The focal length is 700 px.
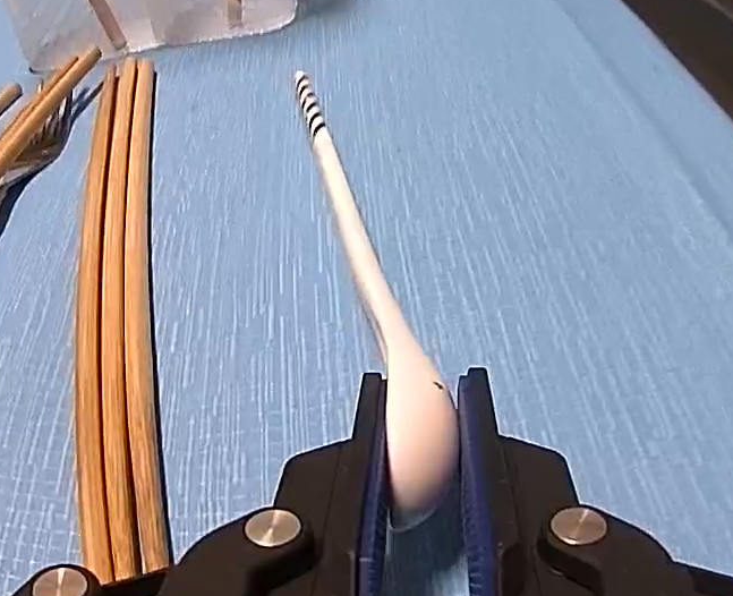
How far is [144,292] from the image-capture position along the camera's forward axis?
178 mm

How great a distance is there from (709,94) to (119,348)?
214 millimetres

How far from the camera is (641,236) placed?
17.5cm

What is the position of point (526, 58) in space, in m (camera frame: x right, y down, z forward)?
(0.061, -0.092, 0.252)

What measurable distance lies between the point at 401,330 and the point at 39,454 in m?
0.09

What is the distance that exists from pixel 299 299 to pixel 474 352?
0.151 feet

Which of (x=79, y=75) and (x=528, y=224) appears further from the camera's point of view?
(x=79, y=75)

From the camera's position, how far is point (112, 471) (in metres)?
0.14

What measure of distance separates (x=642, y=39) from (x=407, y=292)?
0.17m

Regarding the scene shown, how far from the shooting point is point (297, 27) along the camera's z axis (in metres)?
0.29

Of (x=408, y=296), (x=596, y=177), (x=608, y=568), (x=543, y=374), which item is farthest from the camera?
(x=596, y=177)

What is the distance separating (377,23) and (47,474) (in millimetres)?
230

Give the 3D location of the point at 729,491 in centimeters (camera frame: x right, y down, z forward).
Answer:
(7.1, 4.0, 12.1)

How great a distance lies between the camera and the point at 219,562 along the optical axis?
0.08 m

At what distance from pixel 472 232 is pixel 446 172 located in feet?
0.09

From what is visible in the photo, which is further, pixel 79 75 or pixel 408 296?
pixel 79 75

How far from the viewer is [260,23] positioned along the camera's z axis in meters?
0.30

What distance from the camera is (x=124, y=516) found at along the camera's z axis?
0.13 m

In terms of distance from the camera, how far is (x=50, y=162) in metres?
0.23

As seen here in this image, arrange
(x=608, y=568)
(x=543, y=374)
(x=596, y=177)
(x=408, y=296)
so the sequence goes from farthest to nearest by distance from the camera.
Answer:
(x=596, y=177), (x=408, y=296), (x=543, y=374), (x=608, y=568)

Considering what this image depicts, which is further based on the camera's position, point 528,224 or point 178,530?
point 528,224

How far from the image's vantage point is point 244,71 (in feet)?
0.89

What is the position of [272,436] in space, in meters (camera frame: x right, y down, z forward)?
(-0.020, 0.030, 0.145)
